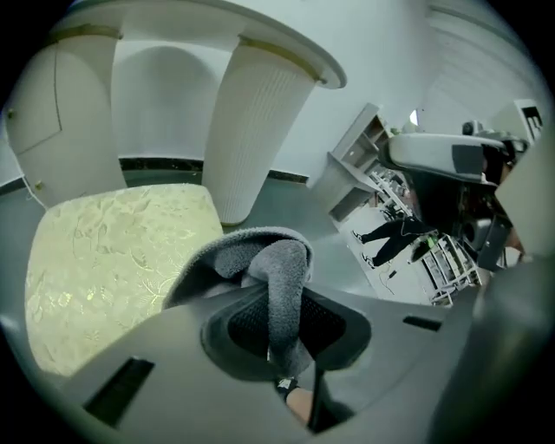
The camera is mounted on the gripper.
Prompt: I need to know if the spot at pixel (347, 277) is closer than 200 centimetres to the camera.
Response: Yes

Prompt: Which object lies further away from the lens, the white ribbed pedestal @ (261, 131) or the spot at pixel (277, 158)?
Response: The spot at pixel (277, 158).

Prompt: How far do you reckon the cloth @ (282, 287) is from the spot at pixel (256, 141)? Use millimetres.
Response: About 419 millimetres apart.

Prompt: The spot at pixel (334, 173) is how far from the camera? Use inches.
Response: I'd estimate 48.2 inches.

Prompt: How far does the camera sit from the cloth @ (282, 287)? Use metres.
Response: Around 0.082 metres.

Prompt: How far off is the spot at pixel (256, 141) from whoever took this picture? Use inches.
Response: Its depth is about 14.6 inches.

